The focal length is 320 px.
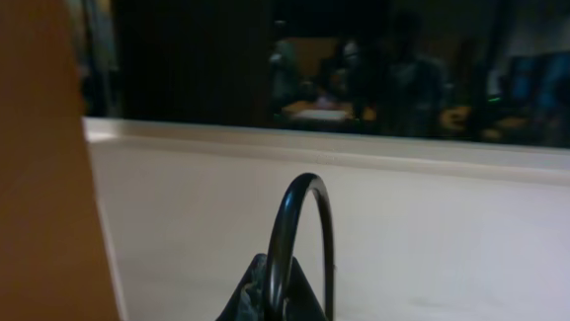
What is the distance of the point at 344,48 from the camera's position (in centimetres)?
48.0

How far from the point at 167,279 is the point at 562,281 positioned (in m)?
0.572

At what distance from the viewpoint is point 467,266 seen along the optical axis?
42.3cm

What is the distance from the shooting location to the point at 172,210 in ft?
1.646

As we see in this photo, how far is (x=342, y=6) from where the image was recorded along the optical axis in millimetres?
465

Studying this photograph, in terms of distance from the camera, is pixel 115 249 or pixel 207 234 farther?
pixel 115 249

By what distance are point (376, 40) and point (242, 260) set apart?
39.0 cm

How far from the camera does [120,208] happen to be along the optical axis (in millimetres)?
524

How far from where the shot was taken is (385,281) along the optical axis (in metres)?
0.457

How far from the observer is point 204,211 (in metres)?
0.489

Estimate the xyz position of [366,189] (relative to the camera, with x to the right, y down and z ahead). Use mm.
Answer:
(107, 38, 425)

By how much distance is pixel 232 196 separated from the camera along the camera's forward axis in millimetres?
469

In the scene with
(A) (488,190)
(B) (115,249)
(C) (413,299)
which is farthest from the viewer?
(B) (115,249)

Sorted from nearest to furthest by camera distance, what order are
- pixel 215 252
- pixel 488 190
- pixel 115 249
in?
1. pixel 488 190
2. pixel 215 252
3. pixel 115 249

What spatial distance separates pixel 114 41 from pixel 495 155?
60.5cm

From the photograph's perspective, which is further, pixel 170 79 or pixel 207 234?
pixel 170 79

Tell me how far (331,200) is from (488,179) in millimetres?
193

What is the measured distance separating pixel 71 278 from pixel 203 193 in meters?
0.239

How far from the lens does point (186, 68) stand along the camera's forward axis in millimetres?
527

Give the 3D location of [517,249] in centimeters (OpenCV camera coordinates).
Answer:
(29.2, 11.2, 40.2)

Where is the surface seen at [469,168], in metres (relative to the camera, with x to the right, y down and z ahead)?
(0.225, 0.010, 0.389)

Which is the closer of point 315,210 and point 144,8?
point 315,210

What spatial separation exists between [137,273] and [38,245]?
17.6cm
